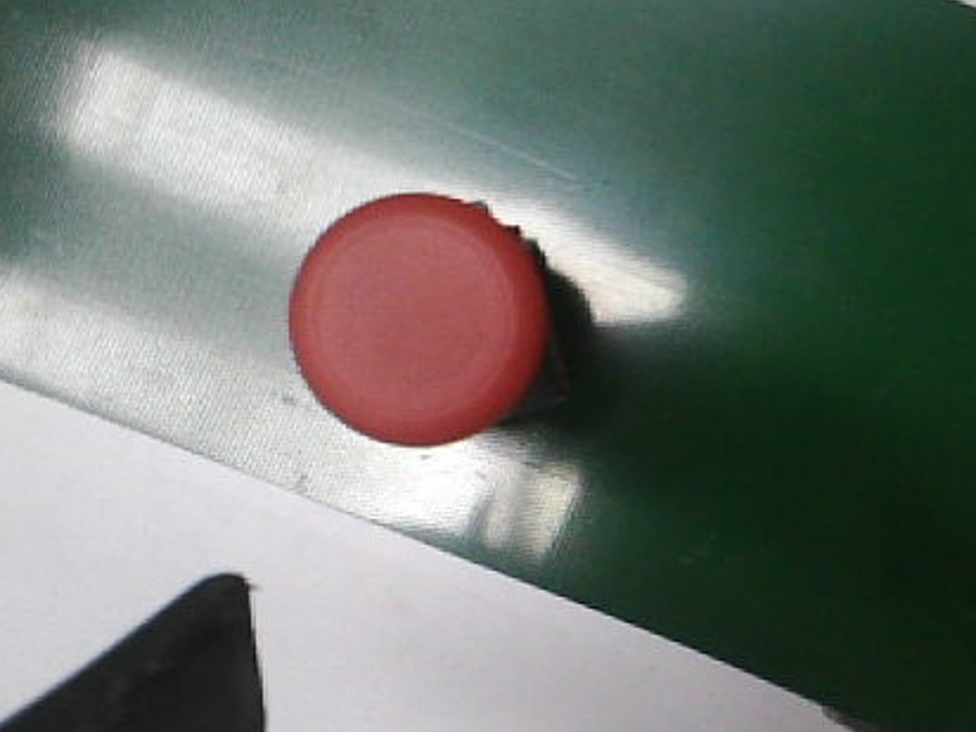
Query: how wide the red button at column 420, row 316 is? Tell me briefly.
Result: 3.2cm
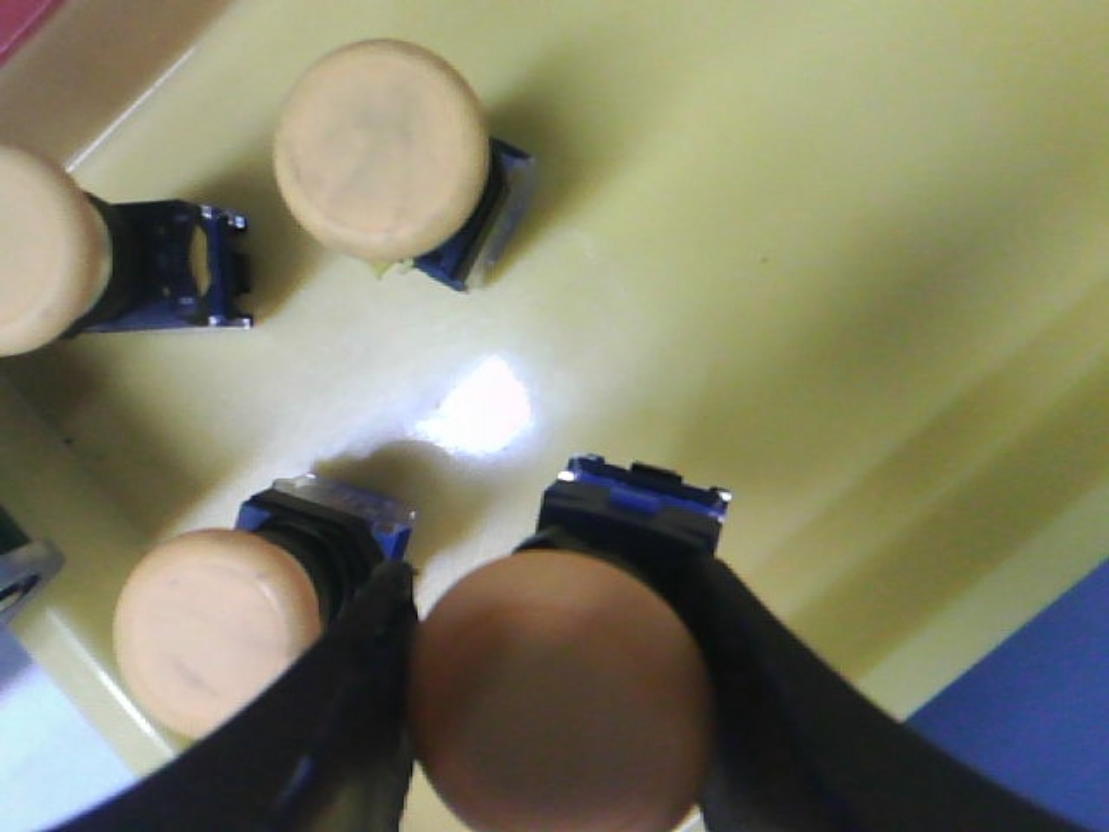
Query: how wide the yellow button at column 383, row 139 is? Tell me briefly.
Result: 3.8cm
